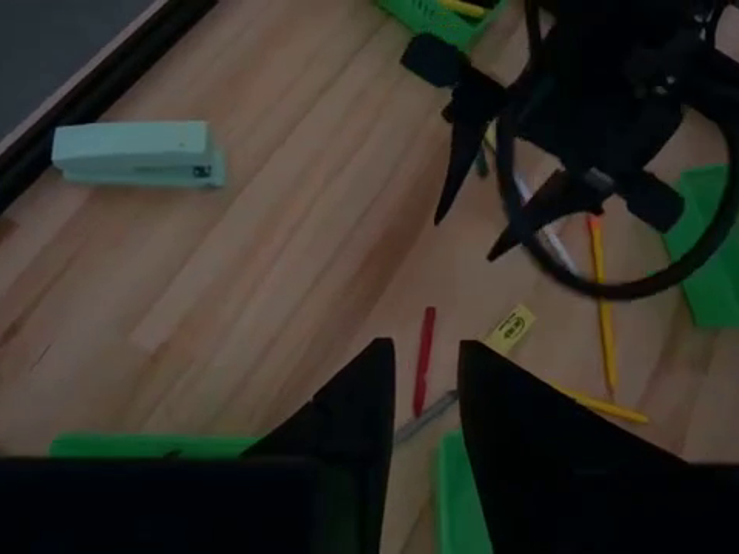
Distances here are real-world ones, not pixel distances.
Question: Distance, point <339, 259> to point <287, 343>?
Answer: Roughly 8.2 centimetres in a straight line.

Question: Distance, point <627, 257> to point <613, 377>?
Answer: Roughly 12.0 centimetres in a straight line.

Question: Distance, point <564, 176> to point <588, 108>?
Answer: Roughly 4.4 centimetres in a straight line.

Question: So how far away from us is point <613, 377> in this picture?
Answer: Its depth is about 42.8 centimetres.

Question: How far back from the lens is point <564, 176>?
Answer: Its depth is about 29.6 centimetres.

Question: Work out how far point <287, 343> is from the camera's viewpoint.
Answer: Approximately 39.1 centimetres.

